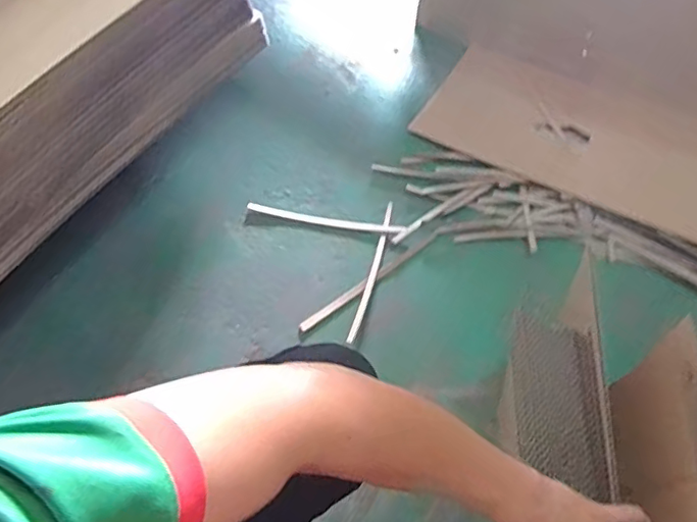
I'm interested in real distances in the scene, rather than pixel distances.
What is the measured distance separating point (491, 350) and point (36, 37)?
78.9 cm

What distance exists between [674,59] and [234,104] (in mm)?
822

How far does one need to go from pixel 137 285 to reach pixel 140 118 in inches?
10.21

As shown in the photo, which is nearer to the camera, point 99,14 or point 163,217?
point 99,14

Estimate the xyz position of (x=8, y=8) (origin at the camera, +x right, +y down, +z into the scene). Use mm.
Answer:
(-455, -338, 816)

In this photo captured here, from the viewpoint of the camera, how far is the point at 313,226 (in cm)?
105.0

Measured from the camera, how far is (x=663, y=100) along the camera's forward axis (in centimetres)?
111.4

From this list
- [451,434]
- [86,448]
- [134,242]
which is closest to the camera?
[86,448]

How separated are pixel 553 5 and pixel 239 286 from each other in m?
0.812

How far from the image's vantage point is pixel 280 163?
106.3 cm

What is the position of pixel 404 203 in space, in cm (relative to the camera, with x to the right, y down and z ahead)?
(10.2, -10.3, 105.4)

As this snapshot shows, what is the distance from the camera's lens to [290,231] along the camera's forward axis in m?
1.039

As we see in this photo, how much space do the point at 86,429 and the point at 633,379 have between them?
628 mm

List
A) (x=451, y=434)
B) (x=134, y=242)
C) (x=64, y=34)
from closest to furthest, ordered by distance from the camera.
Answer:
(x=451, y=434) < (x=64, y=34) < (x=134, y=242)

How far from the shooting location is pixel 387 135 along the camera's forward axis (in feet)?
3.725

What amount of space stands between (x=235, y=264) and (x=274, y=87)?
33.8cm

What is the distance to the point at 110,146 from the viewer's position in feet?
2.903

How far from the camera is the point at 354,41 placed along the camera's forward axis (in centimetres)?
128.8

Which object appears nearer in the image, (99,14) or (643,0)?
(99,14)

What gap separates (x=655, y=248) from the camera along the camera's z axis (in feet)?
3.219

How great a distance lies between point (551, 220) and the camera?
1028mm

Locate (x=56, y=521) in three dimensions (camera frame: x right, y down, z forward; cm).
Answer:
(-10.7, 9.6, 21.5)

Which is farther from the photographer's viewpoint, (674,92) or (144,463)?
(674,92)
